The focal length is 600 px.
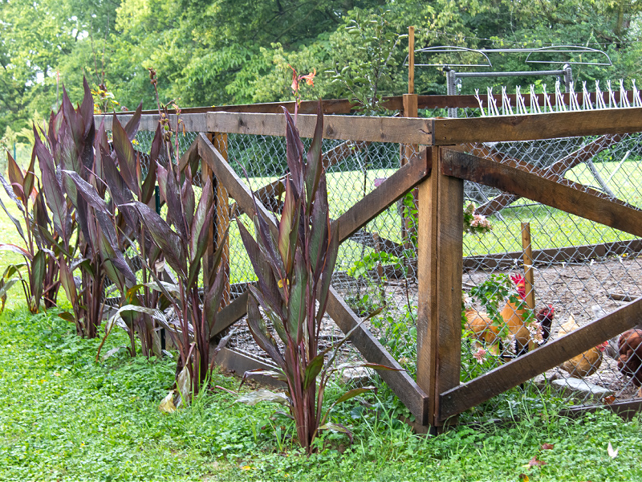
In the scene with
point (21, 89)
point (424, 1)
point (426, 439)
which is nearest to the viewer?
point (426, 439)

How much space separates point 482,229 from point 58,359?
8.27 ft

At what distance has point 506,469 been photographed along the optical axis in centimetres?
219

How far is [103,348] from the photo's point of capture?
11.9 feet

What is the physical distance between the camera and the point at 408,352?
2771 mm

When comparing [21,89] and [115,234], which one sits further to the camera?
[21,89]

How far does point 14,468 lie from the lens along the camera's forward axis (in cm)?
227

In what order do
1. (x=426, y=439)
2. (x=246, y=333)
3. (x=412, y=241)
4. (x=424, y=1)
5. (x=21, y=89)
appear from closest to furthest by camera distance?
1. (x=426, y=439)
2. (x=412, y=241)
3. (x=246, y=333)
4. (x=424, y=1)
5. (x=21, y=89)

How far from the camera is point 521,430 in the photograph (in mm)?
2450

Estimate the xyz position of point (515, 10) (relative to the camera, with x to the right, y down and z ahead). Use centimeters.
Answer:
(570, -677, 1762)

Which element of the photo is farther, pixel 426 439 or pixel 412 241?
pixel 412 241

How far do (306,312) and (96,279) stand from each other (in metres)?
1.91

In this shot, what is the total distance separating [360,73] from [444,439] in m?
2.92

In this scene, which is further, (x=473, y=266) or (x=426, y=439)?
(x=473, y=266)

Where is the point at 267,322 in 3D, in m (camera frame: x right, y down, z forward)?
(-0.35, 0.54, 3.91)

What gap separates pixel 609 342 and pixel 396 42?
8.07 ft

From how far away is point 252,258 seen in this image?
2326 millimetres

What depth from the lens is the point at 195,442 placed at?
8.06ft

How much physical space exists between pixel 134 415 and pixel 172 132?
1.40 m

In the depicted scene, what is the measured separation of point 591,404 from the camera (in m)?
2.65

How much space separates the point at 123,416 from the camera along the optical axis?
2.73m

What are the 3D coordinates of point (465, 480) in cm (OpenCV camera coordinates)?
(51, 85, 213)

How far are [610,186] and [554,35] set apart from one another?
36.9 ft
